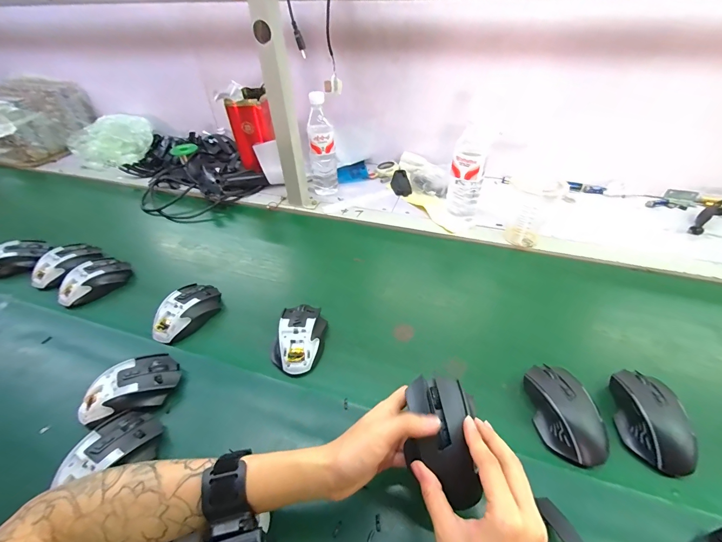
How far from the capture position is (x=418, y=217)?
2.473ft

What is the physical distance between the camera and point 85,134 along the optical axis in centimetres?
103.6

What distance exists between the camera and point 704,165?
73.2 centimetres

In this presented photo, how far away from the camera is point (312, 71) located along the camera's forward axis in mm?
847

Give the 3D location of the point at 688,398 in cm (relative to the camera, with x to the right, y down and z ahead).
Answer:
(42.6, 16.5, 43.3)

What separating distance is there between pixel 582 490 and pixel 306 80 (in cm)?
95.1

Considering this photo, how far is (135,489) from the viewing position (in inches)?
10.96

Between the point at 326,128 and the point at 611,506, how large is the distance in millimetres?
769

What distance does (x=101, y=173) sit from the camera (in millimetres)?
994

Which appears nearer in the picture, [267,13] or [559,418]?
[559,418]

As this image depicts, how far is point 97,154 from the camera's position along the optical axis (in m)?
1.04

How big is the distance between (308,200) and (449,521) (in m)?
0.68

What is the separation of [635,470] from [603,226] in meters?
0.51

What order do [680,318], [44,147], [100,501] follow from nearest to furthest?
[100,501] < [680,318] < [44,147]

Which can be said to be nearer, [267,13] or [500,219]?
[267,13]

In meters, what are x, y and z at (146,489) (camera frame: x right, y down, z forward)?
(-0.178, 0.182, 0.278)

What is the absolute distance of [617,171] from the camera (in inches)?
31.17

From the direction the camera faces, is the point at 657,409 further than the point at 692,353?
No

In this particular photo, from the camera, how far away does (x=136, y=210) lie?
826mm

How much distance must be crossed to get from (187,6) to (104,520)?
1661 mm

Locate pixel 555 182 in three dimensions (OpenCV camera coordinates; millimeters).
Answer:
(500, -228, 856)

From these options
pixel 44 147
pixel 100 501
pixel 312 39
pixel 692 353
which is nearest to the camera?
pixel 100 501

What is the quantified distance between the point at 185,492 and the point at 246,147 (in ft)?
2.55
